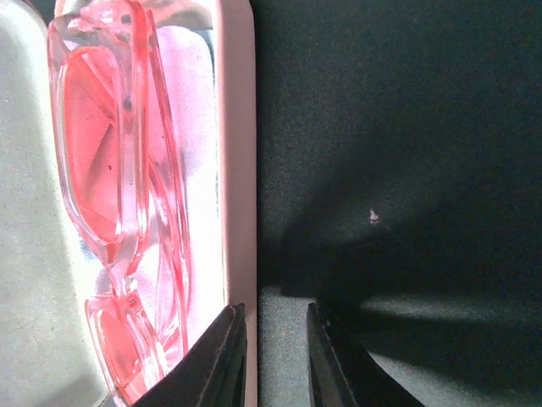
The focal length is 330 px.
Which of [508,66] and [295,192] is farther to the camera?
[295,192]

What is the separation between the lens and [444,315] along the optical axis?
0.076m

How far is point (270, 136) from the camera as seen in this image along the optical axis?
8.8 centimetres

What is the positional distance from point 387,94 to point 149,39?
2.58 inches

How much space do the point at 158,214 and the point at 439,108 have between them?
0.278ft

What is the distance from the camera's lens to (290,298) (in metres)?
0.100

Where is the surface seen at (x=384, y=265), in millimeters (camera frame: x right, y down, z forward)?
(28, 15, 80)

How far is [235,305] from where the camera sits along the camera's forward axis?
9.0 cm

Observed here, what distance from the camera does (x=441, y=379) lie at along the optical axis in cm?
8.0

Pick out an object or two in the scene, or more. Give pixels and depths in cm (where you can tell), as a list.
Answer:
- case wall (239, 169): 8.4 cm
- red sunglasses (110, 195)

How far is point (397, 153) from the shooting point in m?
0.071

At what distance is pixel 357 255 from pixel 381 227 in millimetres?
10

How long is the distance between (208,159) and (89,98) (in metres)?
0.047

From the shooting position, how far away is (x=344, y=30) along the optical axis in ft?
0.231

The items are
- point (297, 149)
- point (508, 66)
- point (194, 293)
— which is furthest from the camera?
point (194, 293)

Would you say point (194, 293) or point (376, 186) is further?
point (194, 293)

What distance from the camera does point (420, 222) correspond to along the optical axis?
7.3cm

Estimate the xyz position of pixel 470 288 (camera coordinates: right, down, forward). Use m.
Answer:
(0.044, 0.018, 0.071)
